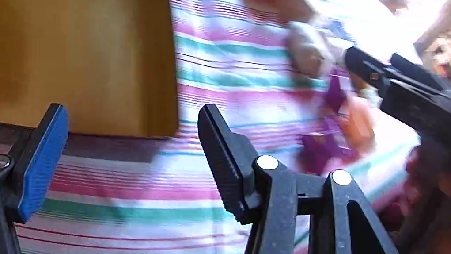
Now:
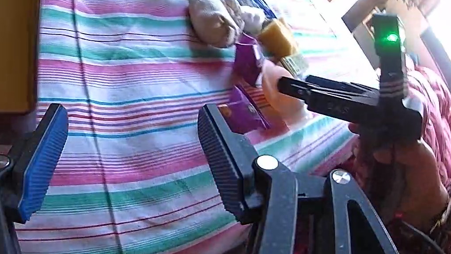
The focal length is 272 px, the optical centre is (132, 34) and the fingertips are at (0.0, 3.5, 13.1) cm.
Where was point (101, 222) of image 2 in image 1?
[208, 234]
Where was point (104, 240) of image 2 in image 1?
[206, 249]
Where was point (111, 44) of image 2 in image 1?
[223, 71]
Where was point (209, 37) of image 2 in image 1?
[306, 68]
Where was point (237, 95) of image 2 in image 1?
[327, 124]
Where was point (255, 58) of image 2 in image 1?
[344, 90]
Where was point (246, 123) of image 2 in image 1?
[332, 151]
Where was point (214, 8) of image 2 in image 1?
[310, 40]
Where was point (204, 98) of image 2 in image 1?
[300, 125]
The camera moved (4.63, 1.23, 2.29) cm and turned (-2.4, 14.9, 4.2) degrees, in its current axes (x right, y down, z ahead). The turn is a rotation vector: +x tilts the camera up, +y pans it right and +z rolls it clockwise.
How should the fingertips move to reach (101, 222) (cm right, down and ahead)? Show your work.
In image 1: (208, 234)
Lens distortion: too large to triangulate
Depth by eye ≈ 15.6 cm
Right of the camera ≈ -2.2 cm
Down from the camera ≈ 13.0 cm
Offset = (right, down, depth) − fingertips = (-2.2, 13.0, 15.6) − (0.0, 3.5, 13.1) = (-2.2, 9.5, 2.5) cm
If I closed now, would that point be between the fingertips? no
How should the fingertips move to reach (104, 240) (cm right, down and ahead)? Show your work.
In image 1: (206, 249)
Lens distortion: too large to triangulate
Depth by eye ≈ 14.8 cm
Right of the camera ≈ -1.9 cm
Down from the camera ≈ 14.1 cm
Offset = (right, down, depth) − fingertips = (-1.9, 14.1, 14.8) − (0.0, 3.5, 13.1) = (-1.9, 10.6, 1.7) cm
If I closed now, would that point be between the fingertips? no
